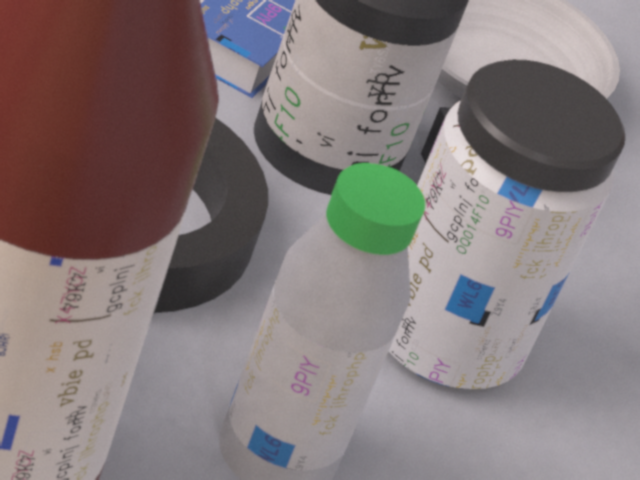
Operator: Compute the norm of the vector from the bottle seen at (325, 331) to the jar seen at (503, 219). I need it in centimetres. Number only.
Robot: 9.3
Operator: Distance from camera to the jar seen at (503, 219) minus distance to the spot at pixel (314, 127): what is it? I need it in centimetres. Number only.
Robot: -10.9
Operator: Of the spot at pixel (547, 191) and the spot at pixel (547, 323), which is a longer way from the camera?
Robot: spot at pixel (547, 323)
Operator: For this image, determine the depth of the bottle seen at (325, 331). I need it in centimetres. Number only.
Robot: 66.3
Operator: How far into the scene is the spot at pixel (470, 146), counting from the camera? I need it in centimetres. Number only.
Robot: 71.9
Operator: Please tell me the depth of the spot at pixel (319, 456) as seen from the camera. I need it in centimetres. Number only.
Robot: 70.4
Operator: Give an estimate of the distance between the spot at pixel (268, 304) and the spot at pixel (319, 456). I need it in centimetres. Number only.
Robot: 6.0
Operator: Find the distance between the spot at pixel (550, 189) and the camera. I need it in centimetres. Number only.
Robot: 71.3
